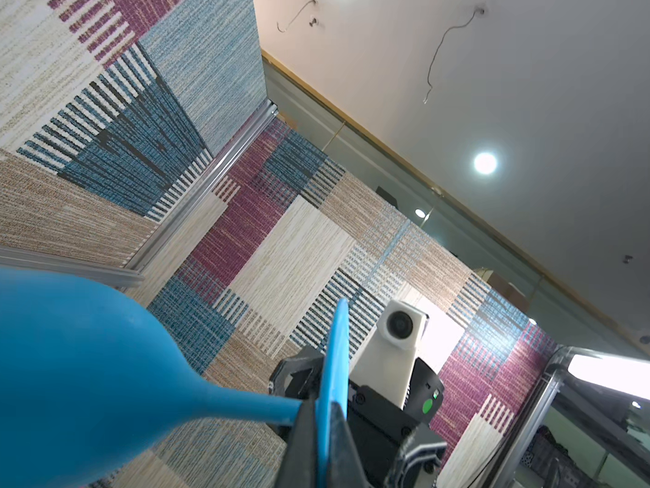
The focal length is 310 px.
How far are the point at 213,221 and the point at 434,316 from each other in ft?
2.096

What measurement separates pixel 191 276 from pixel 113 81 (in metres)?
0.485

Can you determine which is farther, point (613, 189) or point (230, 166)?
point (613, 189)

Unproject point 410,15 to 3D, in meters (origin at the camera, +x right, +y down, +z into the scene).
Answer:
(0.471, -1.178, 1.698)

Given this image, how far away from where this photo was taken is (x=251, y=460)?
29.84 inches

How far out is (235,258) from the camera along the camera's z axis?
82.8 centimetres

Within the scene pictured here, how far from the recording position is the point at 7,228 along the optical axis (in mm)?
460

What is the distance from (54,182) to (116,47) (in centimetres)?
21.6

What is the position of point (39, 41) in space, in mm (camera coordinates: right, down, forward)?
(-319, -212, 342)

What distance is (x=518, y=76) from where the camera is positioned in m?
1.587

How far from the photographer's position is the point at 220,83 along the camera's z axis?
25.33 inches

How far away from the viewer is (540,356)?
0.832m

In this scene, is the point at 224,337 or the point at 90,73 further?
the point at 224,337

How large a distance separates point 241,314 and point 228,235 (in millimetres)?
201

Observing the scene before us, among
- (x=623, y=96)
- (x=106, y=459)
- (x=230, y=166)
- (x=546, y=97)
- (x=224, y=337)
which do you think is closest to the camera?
(x=106, y=459)

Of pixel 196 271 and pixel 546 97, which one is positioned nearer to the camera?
pixel 196 271

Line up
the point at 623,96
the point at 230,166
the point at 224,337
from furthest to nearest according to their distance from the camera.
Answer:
the point at 623,96 > the point at 230,166 > the point at 224,337

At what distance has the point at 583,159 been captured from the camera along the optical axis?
5.603 feet

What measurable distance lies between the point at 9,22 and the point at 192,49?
0.830 ft

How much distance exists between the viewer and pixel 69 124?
431 millimetres

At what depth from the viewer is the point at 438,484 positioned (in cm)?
77.3

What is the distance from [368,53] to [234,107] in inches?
65.81

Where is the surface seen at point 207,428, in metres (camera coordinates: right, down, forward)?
(-0.294, 0.428, 0.768)
